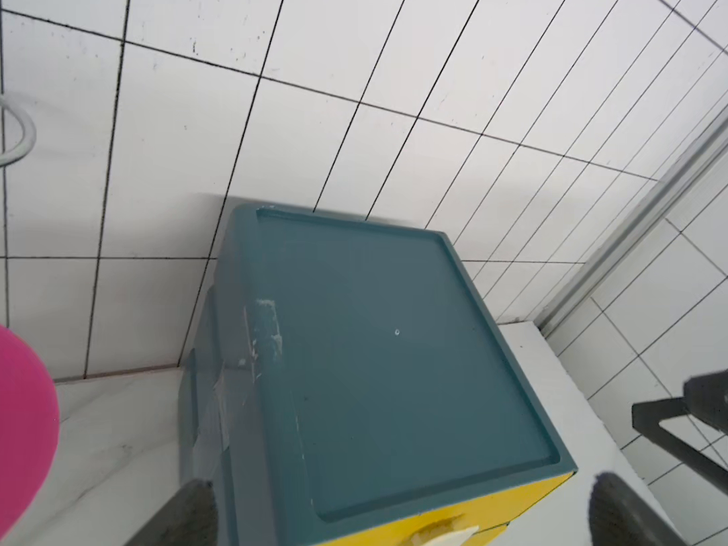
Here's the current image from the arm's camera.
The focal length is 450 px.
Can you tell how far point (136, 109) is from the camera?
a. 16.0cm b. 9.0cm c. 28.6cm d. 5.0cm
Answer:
c
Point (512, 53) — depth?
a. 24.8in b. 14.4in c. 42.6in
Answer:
b
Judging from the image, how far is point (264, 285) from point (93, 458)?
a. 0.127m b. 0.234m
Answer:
b
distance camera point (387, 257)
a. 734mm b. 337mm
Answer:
b
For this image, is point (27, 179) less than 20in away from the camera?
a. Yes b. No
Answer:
a
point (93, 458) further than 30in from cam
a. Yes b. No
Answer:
b
